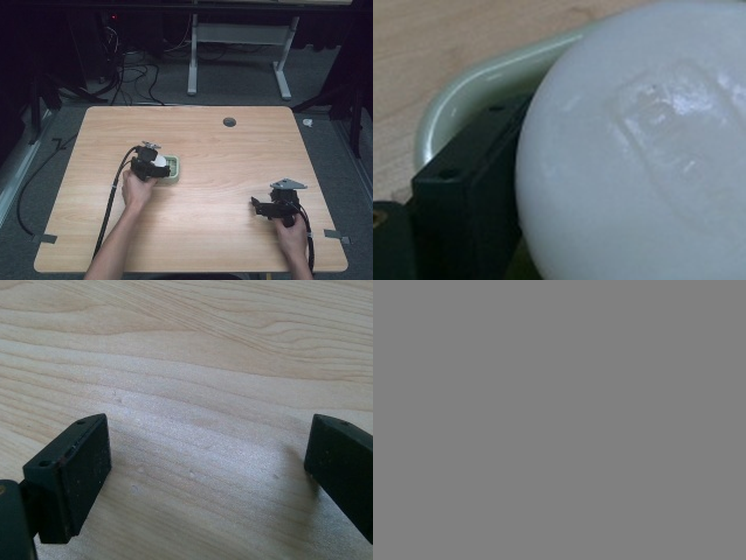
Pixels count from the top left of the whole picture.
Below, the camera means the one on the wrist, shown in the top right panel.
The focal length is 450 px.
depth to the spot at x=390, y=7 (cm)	15
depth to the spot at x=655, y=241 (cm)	6
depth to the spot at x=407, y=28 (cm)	15
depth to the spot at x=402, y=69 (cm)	14
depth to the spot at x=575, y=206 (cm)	7
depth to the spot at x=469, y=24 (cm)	15
